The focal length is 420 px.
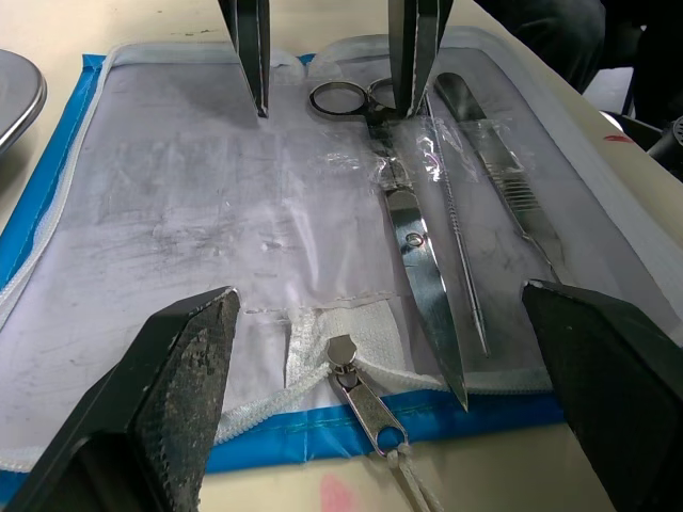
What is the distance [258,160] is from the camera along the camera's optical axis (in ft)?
0.45

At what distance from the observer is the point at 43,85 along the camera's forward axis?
6.18 inches

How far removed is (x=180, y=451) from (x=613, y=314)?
7.4 cm

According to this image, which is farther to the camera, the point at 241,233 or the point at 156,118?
the point at 156,118

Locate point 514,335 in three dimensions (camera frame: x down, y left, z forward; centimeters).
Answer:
(1.9, -4.0, 9.8)

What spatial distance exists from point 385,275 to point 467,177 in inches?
1.85

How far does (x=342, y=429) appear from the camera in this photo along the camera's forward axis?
0.283ft

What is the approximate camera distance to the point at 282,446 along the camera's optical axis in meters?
0.08

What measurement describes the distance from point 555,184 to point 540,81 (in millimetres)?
69

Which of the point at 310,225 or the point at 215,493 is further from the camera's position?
the point at 310,225

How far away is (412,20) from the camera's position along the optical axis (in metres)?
0.13

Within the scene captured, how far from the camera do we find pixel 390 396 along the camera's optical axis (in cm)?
9.0

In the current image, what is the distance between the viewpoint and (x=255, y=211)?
12.3 cm

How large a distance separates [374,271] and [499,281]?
0.105 ft

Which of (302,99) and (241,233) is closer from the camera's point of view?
(241,233)

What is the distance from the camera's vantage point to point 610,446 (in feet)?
0.22

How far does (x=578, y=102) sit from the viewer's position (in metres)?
0.17

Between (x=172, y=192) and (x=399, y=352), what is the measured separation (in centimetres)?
8.4

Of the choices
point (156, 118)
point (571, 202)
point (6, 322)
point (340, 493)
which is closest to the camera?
point (340, 493)

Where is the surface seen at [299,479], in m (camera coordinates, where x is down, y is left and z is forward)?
(0.043, 0.008, 0.081)

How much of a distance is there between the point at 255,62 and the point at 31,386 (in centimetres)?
11.3

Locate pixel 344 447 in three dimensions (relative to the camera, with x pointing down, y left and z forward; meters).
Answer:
(0.039, 0.000, 0.084)

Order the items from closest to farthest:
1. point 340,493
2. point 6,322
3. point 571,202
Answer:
point 340,493 → point 6,322 → point 571,202
